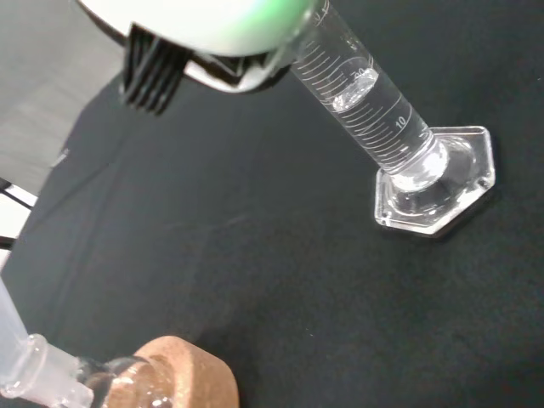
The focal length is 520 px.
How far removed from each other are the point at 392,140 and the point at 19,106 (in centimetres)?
177.0

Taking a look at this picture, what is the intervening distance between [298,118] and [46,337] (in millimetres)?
297

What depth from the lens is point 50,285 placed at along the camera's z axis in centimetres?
53.4

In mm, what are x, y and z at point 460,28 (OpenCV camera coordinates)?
(106, -101, 299)

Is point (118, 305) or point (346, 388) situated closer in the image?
point (346, 388)

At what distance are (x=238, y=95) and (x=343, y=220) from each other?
0.779ft

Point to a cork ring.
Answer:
(184, 375)

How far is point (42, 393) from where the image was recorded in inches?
8.43

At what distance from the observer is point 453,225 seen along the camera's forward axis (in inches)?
8.66

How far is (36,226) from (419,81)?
0.583 m

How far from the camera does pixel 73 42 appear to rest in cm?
153.2

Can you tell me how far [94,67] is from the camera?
159.8 centimetres

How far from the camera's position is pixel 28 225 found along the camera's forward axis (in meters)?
0.744

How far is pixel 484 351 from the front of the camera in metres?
0.180

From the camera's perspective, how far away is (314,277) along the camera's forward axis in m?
0.262

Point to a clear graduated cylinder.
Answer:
(373, 119)

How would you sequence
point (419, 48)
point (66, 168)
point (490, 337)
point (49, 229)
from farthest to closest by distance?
point (66, 168) > point (49, 229) > point (419, 48) > point (490, 337)

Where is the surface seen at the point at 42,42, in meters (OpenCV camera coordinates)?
(-0.681, -0.479, 1.539)
